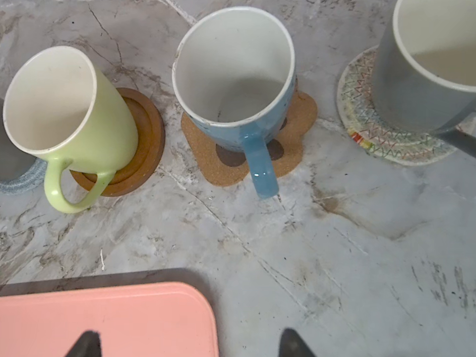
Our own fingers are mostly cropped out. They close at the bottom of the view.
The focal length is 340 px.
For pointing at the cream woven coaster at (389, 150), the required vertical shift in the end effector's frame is down.
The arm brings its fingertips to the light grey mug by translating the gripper 198 millimetres to the right, 49 millimetres up and 180 millimetres forward.
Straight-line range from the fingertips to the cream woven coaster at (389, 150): 252 millimetres.
